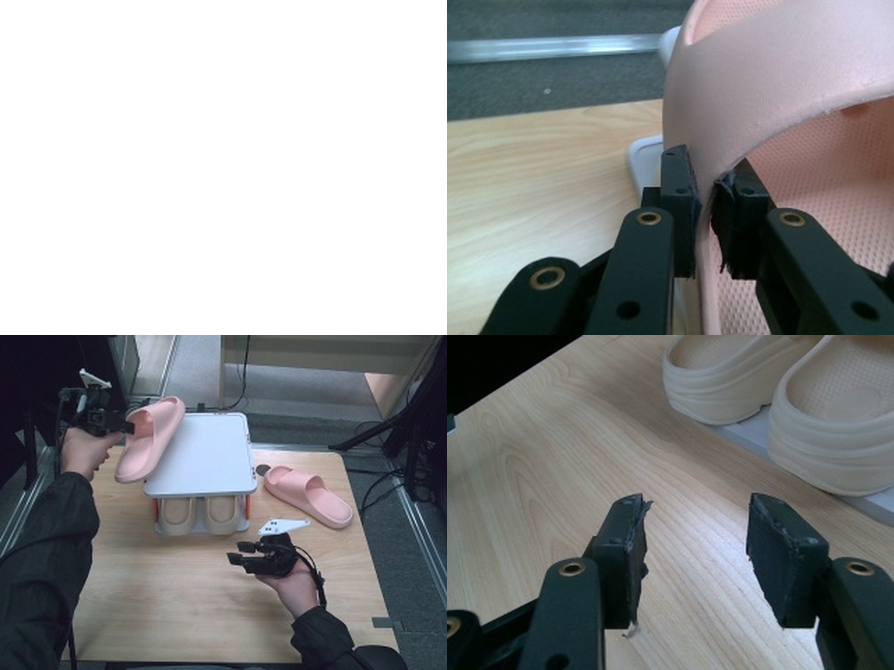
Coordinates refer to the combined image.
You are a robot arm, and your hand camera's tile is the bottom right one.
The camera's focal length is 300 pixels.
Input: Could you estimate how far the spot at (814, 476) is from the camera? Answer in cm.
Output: Roughly 17.2 centimeters.
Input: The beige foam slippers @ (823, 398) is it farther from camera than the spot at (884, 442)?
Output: yes
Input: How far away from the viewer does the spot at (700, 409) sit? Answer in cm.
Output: That's 23.3 centimeters.
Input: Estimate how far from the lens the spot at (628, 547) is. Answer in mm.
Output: Roughly 74 millimeters.
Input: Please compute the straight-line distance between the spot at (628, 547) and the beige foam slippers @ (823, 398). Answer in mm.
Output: approx 175 millimeters
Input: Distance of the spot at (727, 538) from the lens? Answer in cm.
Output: I'd estimate 20.2 centimeters.
